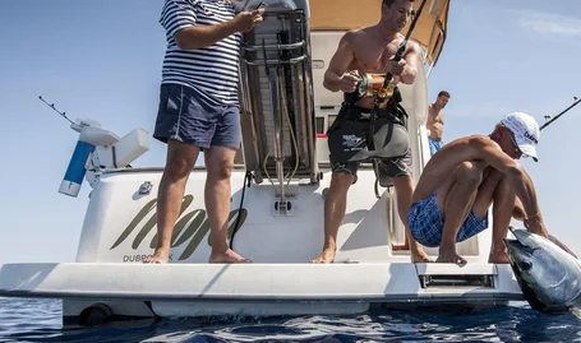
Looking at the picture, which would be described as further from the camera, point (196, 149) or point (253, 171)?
point (253, 171)

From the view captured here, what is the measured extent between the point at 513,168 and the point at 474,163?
28 cm

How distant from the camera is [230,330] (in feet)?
10.1

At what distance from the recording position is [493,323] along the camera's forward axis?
126 inches

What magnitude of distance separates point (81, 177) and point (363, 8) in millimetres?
3031

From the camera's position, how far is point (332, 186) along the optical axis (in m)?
4.12

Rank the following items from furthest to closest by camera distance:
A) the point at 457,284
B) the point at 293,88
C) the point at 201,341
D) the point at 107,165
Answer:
the point at 107,165 → the point at 293,88 → the point at 457,284 → the point at 201,341

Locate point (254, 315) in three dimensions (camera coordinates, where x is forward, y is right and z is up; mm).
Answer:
(3512, -205, -844)

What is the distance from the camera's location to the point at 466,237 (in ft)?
13.5

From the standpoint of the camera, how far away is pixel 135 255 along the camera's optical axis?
14.8 feet

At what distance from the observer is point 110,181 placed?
15.8 feet

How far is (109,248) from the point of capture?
15.0 feet

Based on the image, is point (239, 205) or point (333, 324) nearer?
point (333, 324)

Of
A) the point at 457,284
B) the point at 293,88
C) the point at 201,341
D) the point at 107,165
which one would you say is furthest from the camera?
the point at 107,165

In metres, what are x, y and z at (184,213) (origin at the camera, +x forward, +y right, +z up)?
(4.65, -0.82, -0.32)

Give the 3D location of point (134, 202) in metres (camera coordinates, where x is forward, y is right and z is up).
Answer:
(4.68, -1.20, -0.23)

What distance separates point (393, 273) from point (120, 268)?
1552 millimetres

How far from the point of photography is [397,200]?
14.0 feet

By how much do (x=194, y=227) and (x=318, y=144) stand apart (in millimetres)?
1380

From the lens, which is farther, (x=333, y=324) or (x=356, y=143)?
(x=356, y=143)

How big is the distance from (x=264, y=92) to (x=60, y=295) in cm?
177

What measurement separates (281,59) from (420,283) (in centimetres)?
168

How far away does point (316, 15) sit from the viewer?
18.8 feet
